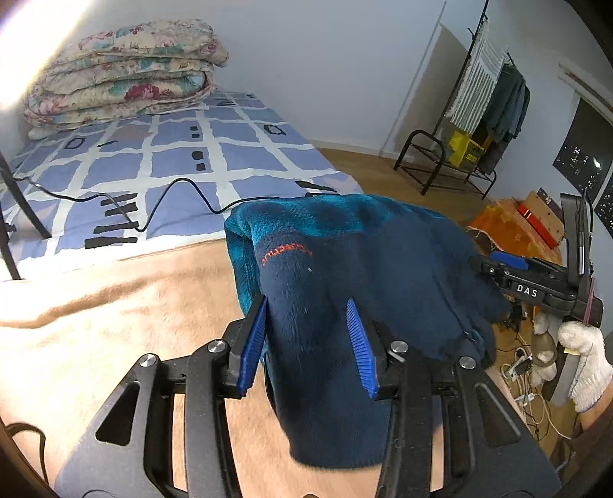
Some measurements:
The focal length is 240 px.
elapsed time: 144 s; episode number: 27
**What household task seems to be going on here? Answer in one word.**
Folding

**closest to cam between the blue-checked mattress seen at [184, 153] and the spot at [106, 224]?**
The spot at [106, 224] is closer.

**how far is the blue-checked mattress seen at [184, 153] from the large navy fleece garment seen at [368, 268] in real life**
Around 45.1 centimetres, point to point.

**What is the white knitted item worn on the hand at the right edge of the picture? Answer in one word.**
Glove

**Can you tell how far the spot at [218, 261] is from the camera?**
It's roughly 24.4 centimetres from the lens.

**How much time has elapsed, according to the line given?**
The elapsed time is 144 s.

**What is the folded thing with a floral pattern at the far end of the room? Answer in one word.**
Quilt

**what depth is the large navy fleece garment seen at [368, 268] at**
It's roughly 17.6 centimetres from the lens.

